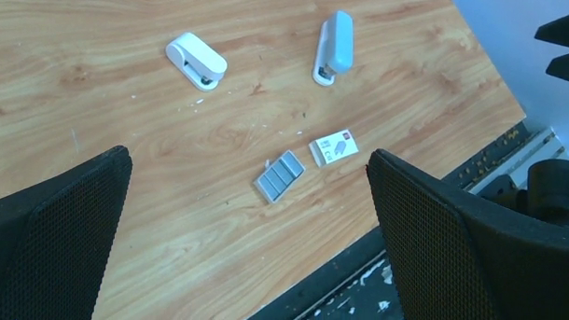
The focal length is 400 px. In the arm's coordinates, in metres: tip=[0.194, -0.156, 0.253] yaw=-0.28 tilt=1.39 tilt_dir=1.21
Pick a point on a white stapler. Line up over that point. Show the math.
White stapler: pixel (197, 61)
Spot straight below the gripper: (128, 245)
Offset right in the image ≈ 0.034 m
Offset up in the image ≈ 0.179 m
Image right, in the arm's axes = (cos(yaw), sin(yaw)) = (cos(-0.28), sin(-0.28)) = (0.961, -0.276)
Image up, in the arm's axes = (-sin(yaw), cos(yaw)) = (0.276, 0.961)
Move = offset right × image right + offset up × image up = 0.034 × (0.961, -0.276) + 0.179 × (0.276, 0.961) = (0.082, 0.163) m
Target = tip + move = (0.194, -0.156) + (0.082, 0.163) = (0.276, 0.007) m
Distance to move = √(0.082² + 0.163²) = 0.182 m
Lined up before the move (within 0.02 m)? 0.182 ≥ 0.02, so no
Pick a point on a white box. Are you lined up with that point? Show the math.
White box: pixel (331, 147)
Spot straight below the gripper: (128, 245)
Offset right in the image ≈ 0.210 m
Offset up in the image ≈ 0.125 m
Image right, in the arm's axes = (cos(yaw), sin(yaw)) = (cos(-0.28), sin(-0.28)) = (0.961, -0.276)
Image up, in the arm's axes = (-sin(yaw), cos(yaw)) = (0.276, 0.961)
Move = offset right × image right + offset up × image up = 0.210 × (0.961, -0.276) + 0.125 × (0.276, 0.961) = (0.236, 0.062) m
Target = tip + move = (0.194, -0.156) + (0.236, 0.062) = (0.430, -0.094) m
Distance to move = √(0.236² + 0.062²) = 0.244 m
Lined up (within 0.02 m)? 0.244 ≥ 0.02, so no
